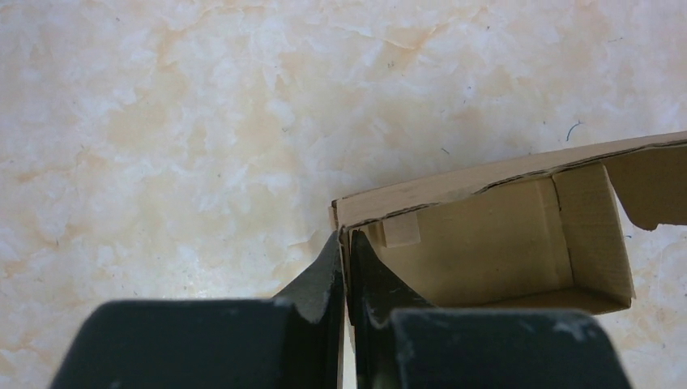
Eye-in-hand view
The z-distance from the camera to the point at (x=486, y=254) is 25.9 centimetres.
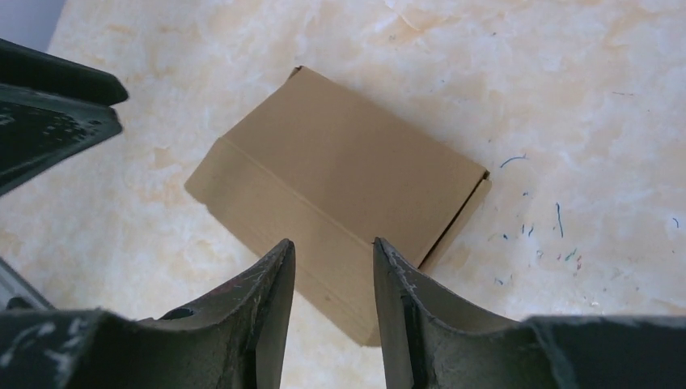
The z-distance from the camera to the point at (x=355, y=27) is 33.7 centimetres.
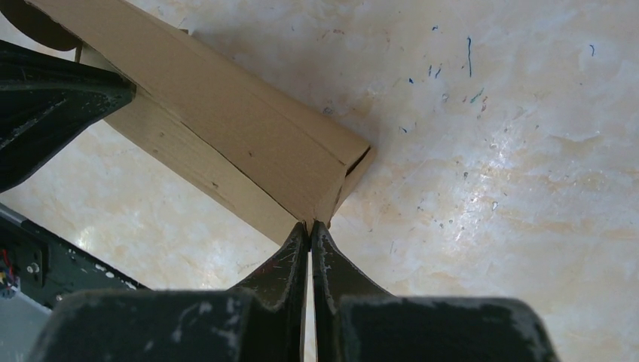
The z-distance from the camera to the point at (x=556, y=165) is 21.1 centimetres.
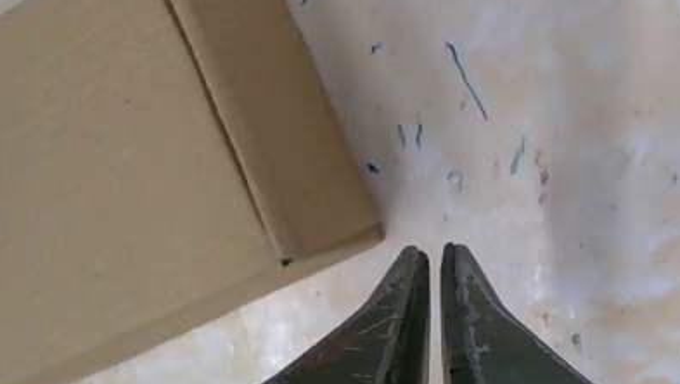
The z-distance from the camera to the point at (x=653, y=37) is 18.3 centimetres.
